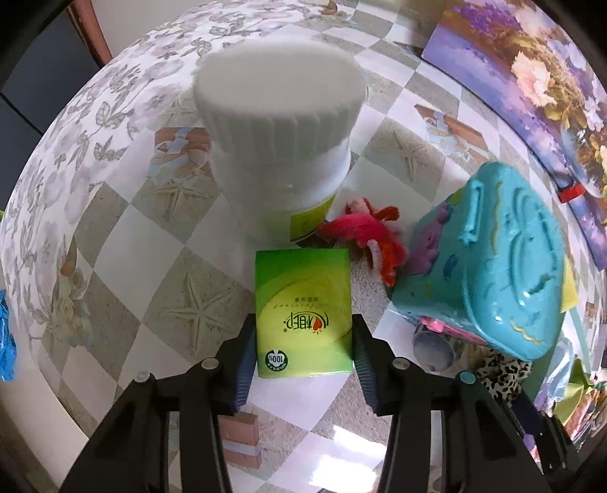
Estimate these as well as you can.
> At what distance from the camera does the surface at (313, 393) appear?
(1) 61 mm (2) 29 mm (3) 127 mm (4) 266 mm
3
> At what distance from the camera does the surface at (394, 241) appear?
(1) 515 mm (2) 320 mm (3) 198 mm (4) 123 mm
4
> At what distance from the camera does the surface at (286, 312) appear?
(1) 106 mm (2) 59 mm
1
